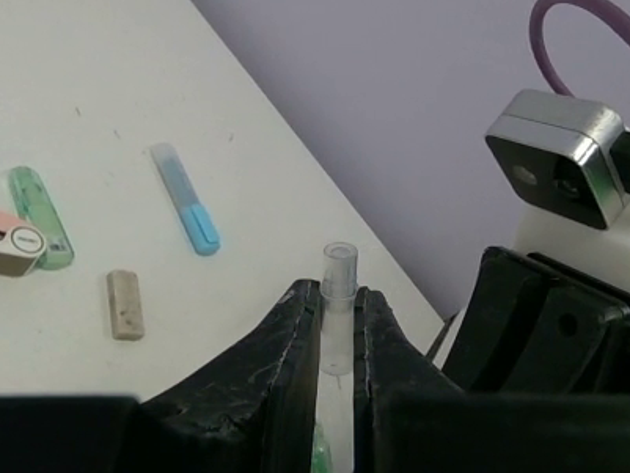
If you measured straight from the spot at [60, 219] to the spot at [159, 49] with a ruler, what would you get, in millimetres?
~292 millimetres
Which is nearer in depth, the spot at [575, 162] or the spot at [514, 91]?
the spot at [575, 162]
What's the depth to the spot at [395, 208], in millimetres?
I'd estimate 807 millimetres.
What's the extra depth of the spot at [520, 82] beyond the spot at [503, 294], in millimetres?
Around 478 millimetres deeper.
How far do you reckon the spot at [575, 162] is from the spot at [503, 294], in millimetres?
About 52 millimetres, straight-line.
